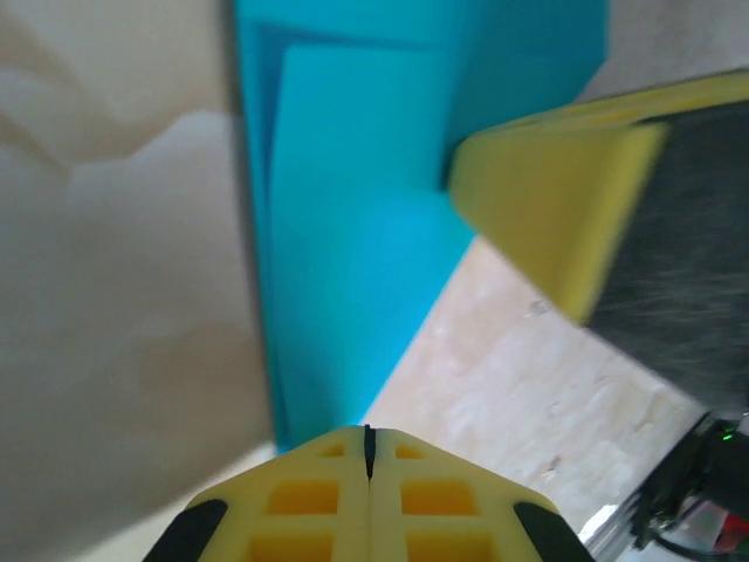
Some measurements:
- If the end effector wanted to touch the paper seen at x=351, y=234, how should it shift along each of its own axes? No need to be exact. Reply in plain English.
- 0 centimeters to the left, 4 centimeters up and 2 centimeters forward to reach the paper seen at x=351, y=234.
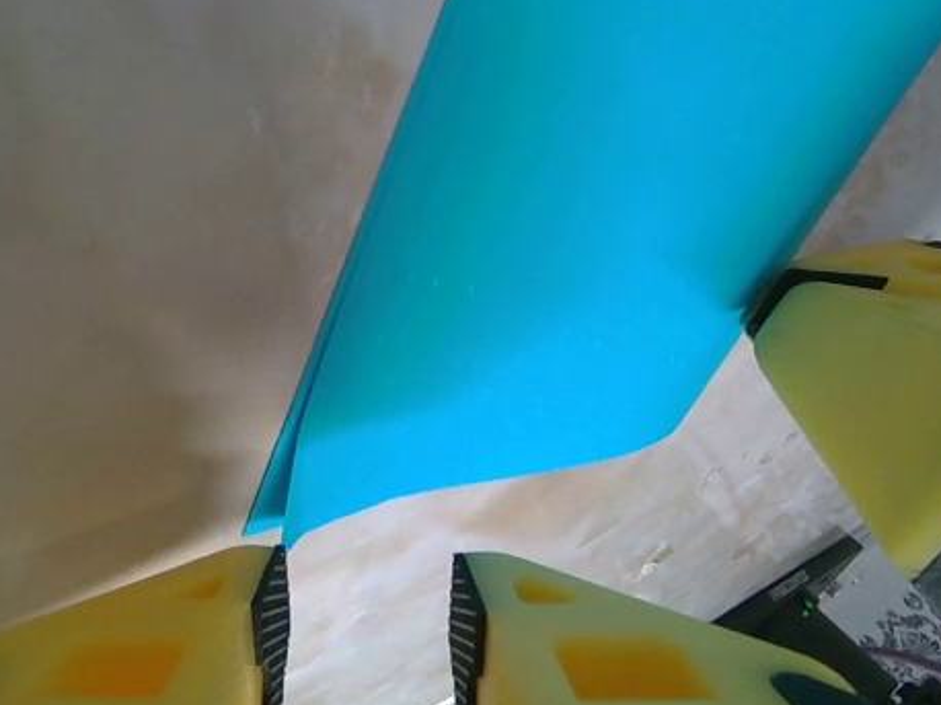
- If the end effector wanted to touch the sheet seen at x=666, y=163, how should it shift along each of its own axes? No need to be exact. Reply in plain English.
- 4 centimeters to the right, 4 centimeters up and 3 centimeters forward to reach the sheet seen at x=666, y=163.
